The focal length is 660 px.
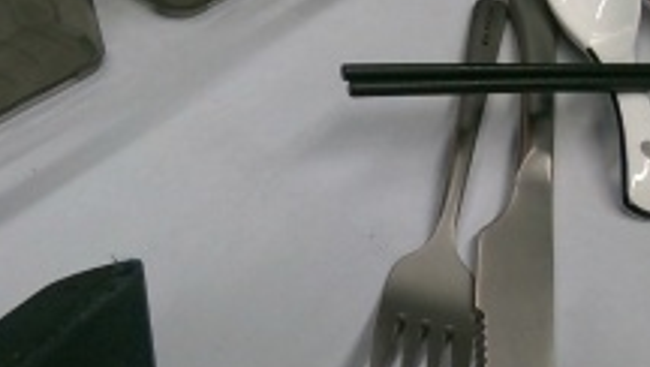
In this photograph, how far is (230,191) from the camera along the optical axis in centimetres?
18.6

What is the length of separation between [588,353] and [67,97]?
16.6 cm

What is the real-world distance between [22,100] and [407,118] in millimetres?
113

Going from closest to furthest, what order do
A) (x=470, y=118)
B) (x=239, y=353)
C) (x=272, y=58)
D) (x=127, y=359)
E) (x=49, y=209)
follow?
(x=127, y=359) < (x=239, y=353) < (x=49, y=209) < (x=470, y=118) < (x=272, y=58)

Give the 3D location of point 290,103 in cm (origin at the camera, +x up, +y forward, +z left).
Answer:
(2.5, 21.2, 1.0)

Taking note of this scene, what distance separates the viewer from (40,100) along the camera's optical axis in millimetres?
207

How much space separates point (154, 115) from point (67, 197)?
3.7 cm

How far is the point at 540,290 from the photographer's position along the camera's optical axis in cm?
16.3

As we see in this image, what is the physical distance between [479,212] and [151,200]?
90 mm

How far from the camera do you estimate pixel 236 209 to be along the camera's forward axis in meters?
0.18

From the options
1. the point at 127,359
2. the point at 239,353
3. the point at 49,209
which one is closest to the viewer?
the point at 127,359

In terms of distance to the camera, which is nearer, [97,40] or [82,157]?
[82,157]

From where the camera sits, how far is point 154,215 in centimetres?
17.9

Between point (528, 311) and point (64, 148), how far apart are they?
0.441 ft

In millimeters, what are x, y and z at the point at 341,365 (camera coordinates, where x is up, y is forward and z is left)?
(-42, 150, -4)

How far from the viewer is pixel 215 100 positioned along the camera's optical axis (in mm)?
212

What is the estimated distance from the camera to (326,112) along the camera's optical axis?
0.21 meters

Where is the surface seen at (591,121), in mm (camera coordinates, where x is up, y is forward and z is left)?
(21, 215, -91)

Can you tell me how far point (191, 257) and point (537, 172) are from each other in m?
0.10

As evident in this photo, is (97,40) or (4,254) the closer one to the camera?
(4,254)

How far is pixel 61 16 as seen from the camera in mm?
200

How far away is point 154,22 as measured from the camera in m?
0.24

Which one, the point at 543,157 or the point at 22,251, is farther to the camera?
the point at 543,157
